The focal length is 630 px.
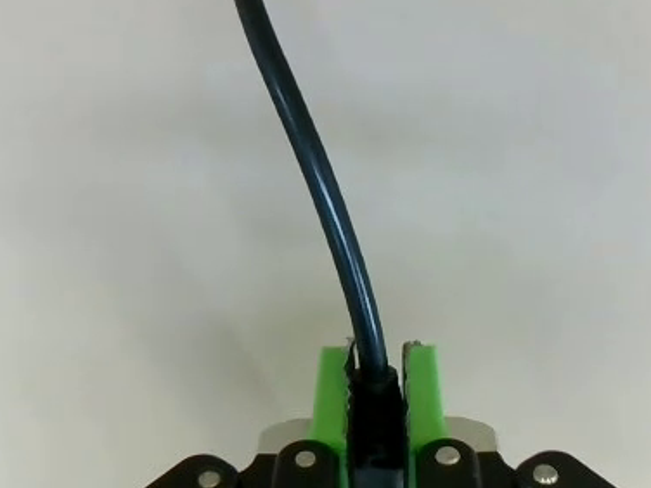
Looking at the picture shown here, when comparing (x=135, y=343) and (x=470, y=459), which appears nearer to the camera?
(x=470, y=459)

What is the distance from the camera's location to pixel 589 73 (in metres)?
0.237

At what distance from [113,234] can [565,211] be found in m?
0.187

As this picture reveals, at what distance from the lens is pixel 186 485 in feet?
0.324

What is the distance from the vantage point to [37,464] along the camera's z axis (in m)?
0.267

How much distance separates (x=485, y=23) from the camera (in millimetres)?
233

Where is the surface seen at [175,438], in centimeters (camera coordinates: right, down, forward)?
(-6.7, 8.6, 26.4)

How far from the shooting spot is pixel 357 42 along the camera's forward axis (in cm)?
23.4

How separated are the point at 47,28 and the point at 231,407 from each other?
177 millimetres

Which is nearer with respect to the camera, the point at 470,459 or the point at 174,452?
the point at 470,459

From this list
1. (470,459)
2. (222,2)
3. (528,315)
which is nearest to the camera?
(470,459)

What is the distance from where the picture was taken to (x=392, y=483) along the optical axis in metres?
0.129

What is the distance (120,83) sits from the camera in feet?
0.776

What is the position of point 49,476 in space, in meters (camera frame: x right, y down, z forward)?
(-0.134, 0.112, 0.268)

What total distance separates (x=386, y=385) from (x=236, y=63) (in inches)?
5.92

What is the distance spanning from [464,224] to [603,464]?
5.52 inches

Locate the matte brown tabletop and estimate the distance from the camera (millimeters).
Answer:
(646, 132), 241 millimeters

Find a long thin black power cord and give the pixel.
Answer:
(295, 132)

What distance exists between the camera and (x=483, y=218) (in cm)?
24.8
